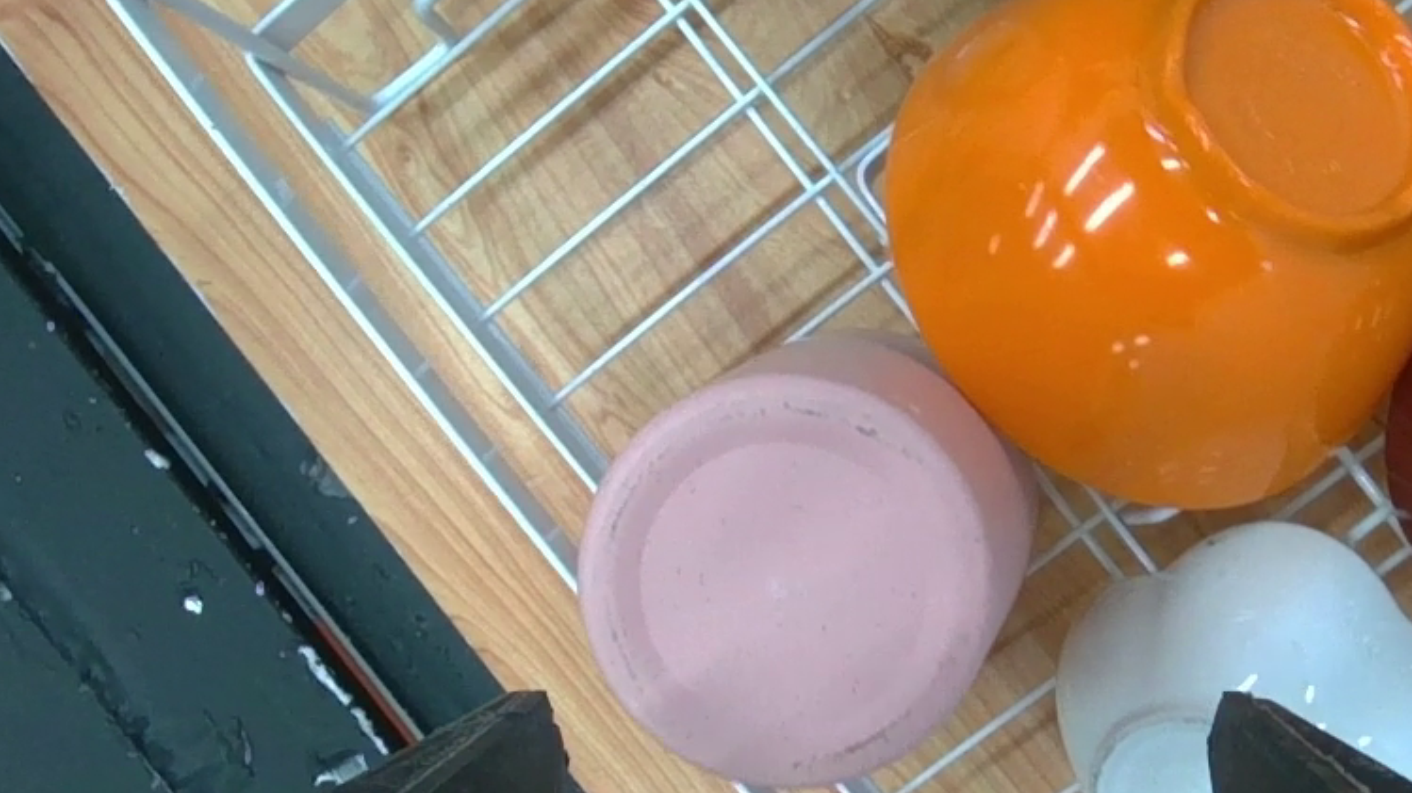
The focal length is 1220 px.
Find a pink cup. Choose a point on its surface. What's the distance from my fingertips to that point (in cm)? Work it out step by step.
Where the fingertips would meet: pixel (884, 721), depth ≈ 14.9 cm
Pink cup: pixel (817, 503), depth ≈ 17.1 cm
Ahead = object depth - fingertip depth = 17.1 - 14.9 = 2.2 cm
Right of the fingertips ≈ -1.0 cm
Down from the fingertips ≈ -2.8 cm
Distance = √(ahead² + right² + down²) = √(2.2² + (-1.0)² + (-2.8)²) = 3.7 cm
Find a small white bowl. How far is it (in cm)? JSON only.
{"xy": [1269, 620], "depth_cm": 24.1}
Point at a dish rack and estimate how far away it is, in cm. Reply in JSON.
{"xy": [581, 108], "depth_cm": 33.7}
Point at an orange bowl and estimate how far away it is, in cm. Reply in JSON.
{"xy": [1169, 183], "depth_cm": 20.3}
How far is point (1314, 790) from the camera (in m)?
0.112
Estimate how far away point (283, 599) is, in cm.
36.2
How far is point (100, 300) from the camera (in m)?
0.360
